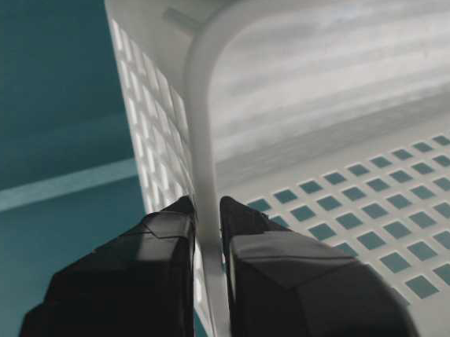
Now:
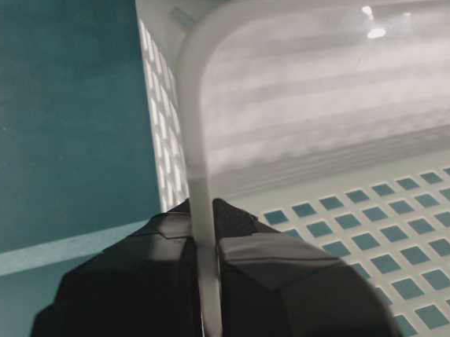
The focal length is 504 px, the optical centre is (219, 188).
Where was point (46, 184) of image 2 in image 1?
[5, 137]
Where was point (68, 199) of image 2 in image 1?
[25, 151]
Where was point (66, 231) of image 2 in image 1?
[24, 179]
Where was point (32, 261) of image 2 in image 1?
out of view
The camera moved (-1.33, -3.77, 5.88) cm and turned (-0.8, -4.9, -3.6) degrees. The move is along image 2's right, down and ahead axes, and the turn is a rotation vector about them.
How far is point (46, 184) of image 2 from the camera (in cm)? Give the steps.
Same point in image 1: (5, 137)
Lens distortion: small
With the camera's turn undone = (5, 137) rotated by (0.8, 4.9, 3.6) degrees = (58, 120)
Parallax in y = 120 - 184 = -64 px
Pixels from centre = 120 - 188 = -68 px
Depth = (focal length · move down - pixels from centre · move ahead) / parallax = (504 · (-3.77) - (-68) · 5.88) / (-64) = (-1900.08 - (-399.84)) / (-64) = -1500.24 / (-64) = 23.4 cm
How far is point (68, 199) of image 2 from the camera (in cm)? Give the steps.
Same point in image 1: (25, 151)
Lens distortion: small
With the camera's turn undone = (25, 151) rotated by (0.8, 4.9, 3.6) degrees = (76, 135)
Parallax in y = 135 - 199 = -64 px
Pixels from centre = 135 - 188 = -53 px
Depth = (focal length · move down - pixels from centre · move ahead) / parallax = (504 · (-3.77) - (-53) · 5.88) / (-64) = (-1900.08 - (-311.64)) / (-64) = -1588.44 / (-64) = 24.8 cm
